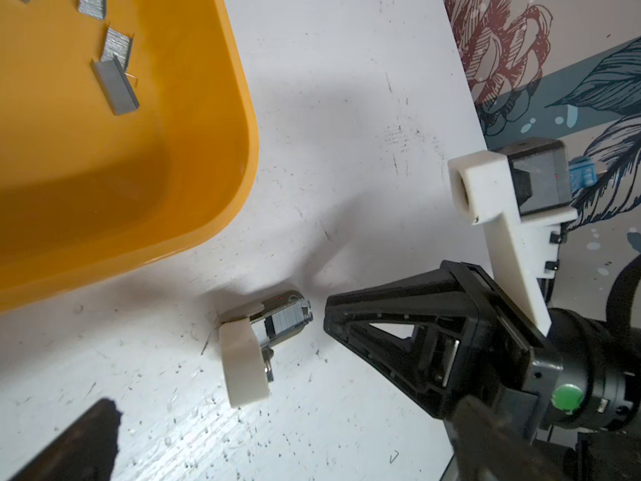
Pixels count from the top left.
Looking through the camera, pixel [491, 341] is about 18.8 cm away.
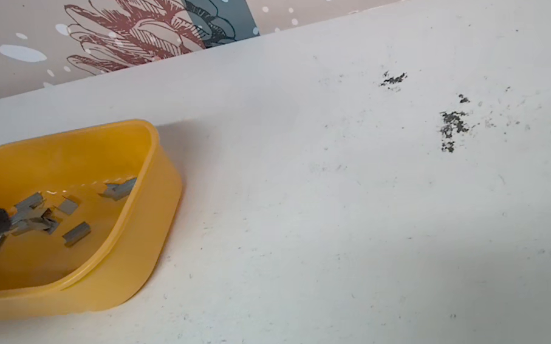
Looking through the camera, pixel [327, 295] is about 30.5 cm away.
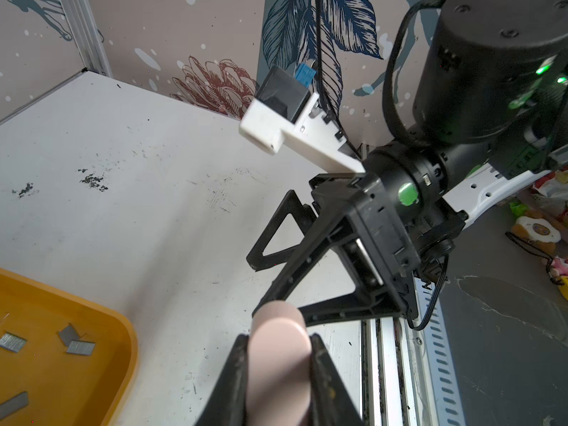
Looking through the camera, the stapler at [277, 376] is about 8.1 cm away.
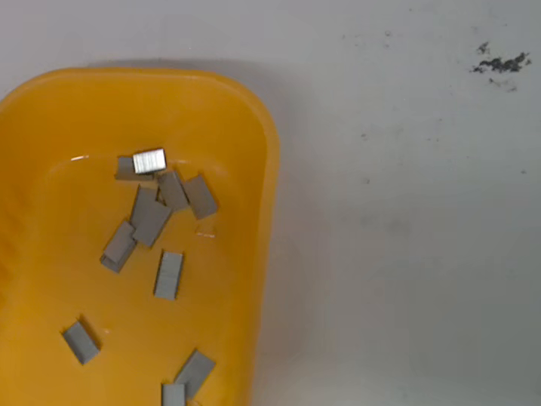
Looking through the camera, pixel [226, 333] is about 27.9 cm away.
